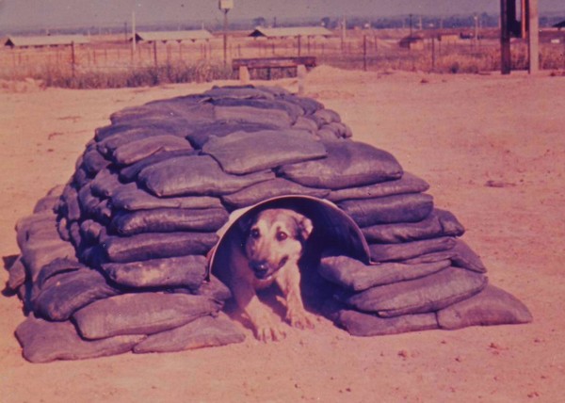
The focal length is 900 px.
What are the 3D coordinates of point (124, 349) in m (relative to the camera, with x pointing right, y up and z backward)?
(-1.00, -0.94, -5.66)

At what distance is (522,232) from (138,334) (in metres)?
4.43

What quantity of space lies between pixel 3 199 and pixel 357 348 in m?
6.58

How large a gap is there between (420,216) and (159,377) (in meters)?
2.21

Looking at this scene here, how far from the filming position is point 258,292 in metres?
7.14

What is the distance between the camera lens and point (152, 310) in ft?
18.8

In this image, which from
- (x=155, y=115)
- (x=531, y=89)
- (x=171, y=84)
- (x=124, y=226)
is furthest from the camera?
(x=171, y=84)

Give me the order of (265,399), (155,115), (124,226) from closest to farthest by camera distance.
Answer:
1. (265,399)
2. (124,226)
3. (155,115)

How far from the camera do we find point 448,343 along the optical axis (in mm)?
5801

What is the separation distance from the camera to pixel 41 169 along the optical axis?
12930 millimetres

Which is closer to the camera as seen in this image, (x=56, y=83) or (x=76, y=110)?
(x=76, y=110)

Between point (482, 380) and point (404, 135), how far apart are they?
10.1 m

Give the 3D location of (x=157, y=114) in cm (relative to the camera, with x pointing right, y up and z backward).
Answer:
(-116, 81, -834)

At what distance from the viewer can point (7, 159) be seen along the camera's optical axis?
551 inches

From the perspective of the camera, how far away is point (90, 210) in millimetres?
6742

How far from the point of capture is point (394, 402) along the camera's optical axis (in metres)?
4.85

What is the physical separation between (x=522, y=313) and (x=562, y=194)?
4575 mm

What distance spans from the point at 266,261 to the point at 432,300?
3.80 feet

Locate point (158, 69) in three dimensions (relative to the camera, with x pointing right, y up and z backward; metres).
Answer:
(-3.87, 4.13, -28.00)

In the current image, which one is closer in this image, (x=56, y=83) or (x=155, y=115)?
(x=155, y=115)

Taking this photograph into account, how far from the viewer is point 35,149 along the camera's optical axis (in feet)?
49.1

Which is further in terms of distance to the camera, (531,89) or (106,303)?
(531,89)

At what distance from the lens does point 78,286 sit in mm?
5836
